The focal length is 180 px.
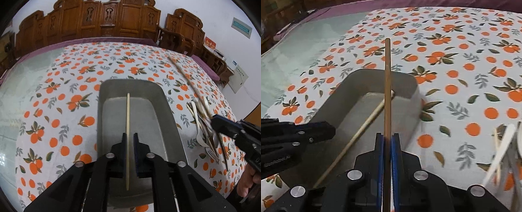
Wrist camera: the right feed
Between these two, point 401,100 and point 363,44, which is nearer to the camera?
point 401,100

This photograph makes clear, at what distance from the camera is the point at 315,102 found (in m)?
0.350

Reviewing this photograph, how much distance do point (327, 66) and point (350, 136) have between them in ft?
0.800

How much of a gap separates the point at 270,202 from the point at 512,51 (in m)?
0.533

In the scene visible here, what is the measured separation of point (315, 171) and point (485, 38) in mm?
434

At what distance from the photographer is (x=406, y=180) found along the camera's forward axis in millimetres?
81

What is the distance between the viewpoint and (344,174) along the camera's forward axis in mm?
80

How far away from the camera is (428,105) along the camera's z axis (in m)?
0.276

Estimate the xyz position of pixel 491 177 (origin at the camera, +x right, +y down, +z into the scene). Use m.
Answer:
(0.117, 0.085, 0.179)

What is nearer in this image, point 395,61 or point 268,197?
point 268,197

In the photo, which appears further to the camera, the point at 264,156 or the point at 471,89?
the point at 471,89

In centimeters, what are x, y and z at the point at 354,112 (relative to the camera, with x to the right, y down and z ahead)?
(-6.2, 1.2, 30.1)

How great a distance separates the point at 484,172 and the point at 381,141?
151 millimetres

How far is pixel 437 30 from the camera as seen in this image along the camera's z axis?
43.0 centimetres

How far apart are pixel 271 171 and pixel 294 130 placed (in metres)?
0.072

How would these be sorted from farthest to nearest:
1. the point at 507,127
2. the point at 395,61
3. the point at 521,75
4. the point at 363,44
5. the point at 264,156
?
1. the point at 363,44
2. the point at 395,61
3. the point at 521,75
4. the point at 507,127
5. the point at 264,156

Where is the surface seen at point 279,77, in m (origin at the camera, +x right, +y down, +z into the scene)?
(-0.355, -0.084, 0.494)

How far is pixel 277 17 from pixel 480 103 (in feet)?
6.383

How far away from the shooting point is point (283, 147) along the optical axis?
0.419ft

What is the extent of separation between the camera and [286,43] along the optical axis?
0.727 m

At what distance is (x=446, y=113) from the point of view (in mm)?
258

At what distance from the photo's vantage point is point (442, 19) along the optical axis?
470 mm

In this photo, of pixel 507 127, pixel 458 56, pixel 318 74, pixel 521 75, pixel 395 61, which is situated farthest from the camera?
pixel 318 74
